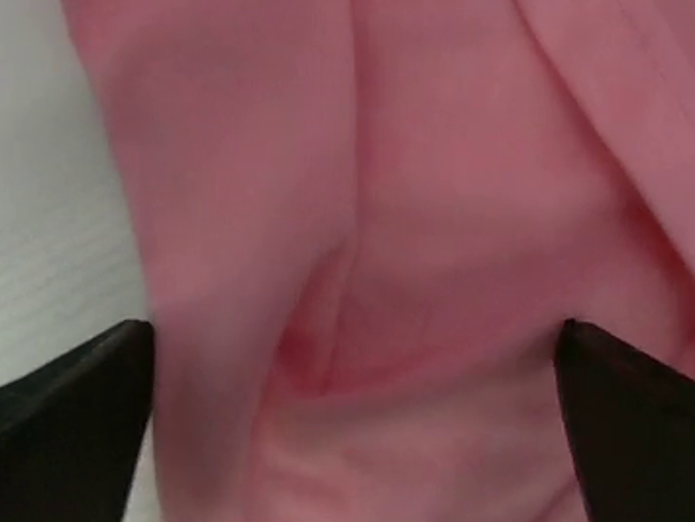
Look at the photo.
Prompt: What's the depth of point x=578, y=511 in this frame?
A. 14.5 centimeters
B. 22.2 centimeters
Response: A.

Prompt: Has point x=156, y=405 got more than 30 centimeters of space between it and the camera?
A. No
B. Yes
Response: A.

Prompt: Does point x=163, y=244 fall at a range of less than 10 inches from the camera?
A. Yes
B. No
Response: A.

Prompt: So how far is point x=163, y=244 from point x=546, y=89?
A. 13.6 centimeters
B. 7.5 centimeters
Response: B.

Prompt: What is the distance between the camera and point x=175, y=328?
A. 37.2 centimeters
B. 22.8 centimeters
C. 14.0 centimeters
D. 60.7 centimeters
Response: C.

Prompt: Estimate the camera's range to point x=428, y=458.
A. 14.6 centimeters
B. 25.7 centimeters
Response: A.

